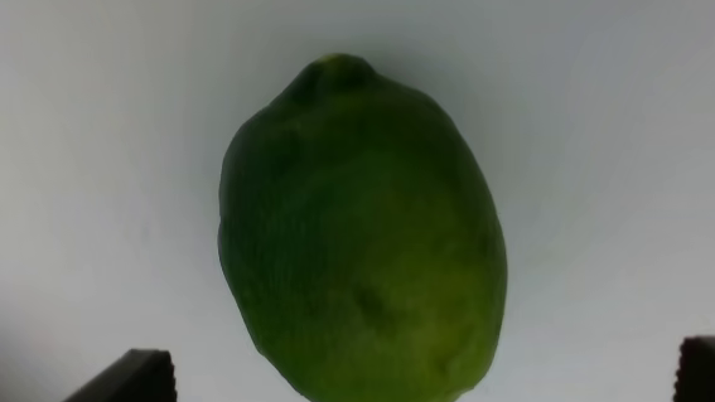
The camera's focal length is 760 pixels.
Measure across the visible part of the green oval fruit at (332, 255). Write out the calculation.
Real span: about 6.3 cm
Endpoints: (236, 298), (487, 188)
Span in the image = sqrt((487 - 236)^2 + (298 - 188)^2) = 274 px
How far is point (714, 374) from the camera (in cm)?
10.4
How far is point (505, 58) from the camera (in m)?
0.219
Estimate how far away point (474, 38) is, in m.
0.217
